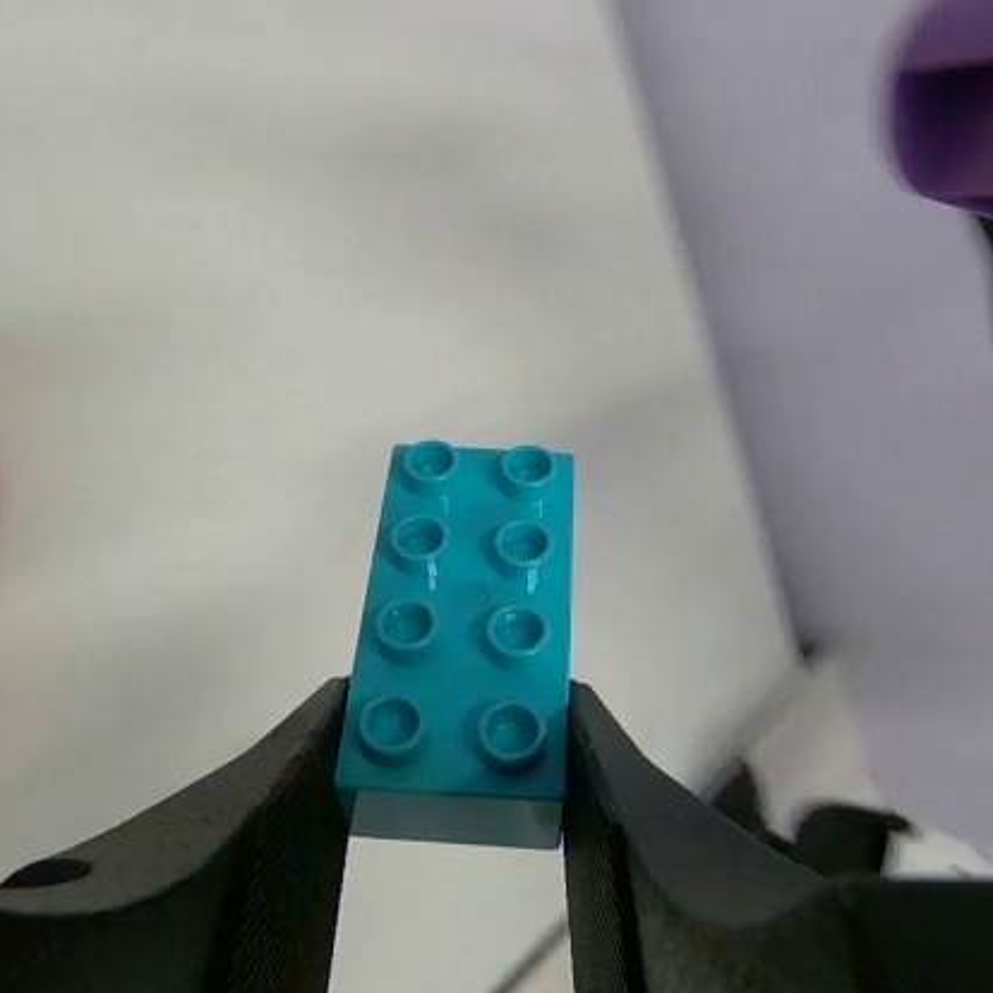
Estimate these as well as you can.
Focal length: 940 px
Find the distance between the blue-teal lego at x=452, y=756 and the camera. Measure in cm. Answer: 12.5 cm
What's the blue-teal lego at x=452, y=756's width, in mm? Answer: 30 mm
